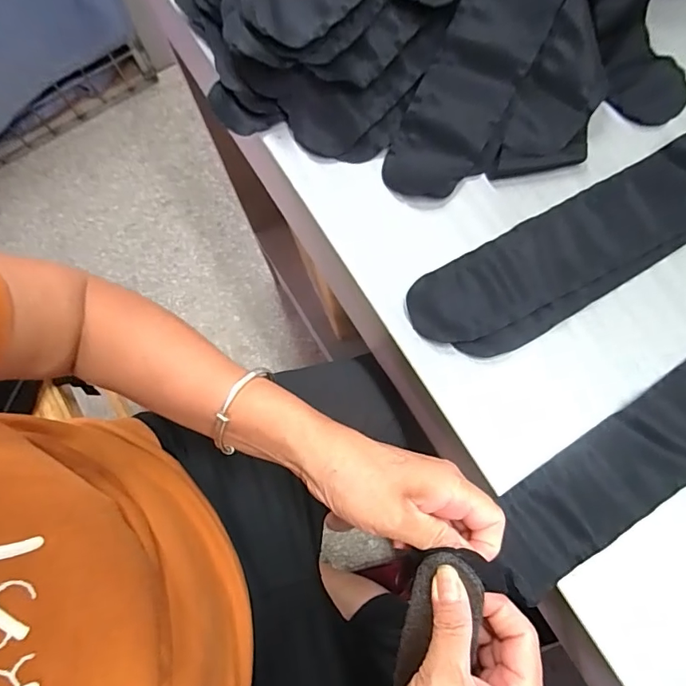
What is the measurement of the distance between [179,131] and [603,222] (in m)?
1.24

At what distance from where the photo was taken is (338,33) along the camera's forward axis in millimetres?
410

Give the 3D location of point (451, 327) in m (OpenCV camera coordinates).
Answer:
(0.085, -0.008, 0.371)

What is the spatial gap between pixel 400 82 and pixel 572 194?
165 millimetres

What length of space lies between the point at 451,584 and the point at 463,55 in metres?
0.39

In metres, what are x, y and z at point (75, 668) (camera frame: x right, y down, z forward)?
(-0.137, 0.169, 0.231)

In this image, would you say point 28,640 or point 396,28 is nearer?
point 28,640

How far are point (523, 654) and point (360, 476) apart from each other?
5.18 inches

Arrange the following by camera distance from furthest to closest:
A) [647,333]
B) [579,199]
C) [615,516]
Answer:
[579,199], [647,333], [615,516]

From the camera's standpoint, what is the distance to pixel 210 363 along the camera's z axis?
1.057 feet

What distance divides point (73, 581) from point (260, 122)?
376 millimetres

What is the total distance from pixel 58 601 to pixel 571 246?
1.353 feet

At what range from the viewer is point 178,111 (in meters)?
1.39

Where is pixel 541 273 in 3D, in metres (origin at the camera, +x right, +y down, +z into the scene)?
(0.156, -0.050, 0.379)

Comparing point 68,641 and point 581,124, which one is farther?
point 581,124

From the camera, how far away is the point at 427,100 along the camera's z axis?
1.374 ft

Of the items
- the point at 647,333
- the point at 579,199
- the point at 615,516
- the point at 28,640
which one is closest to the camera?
the point at 28,640

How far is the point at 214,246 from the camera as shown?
4.145ft

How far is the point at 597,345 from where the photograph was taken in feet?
1.19

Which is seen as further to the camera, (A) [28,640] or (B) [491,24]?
(B) [491,24]

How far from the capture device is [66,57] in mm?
1219

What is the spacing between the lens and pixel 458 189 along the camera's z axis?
1.375 feet

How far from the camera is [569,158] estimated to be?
0.41 m
